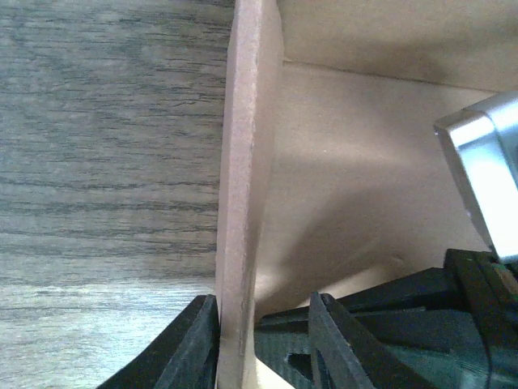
Is the box seen at (x=341, y=203) less than 40 millimeters from where the fingers end? Reply YES or NO.
NO

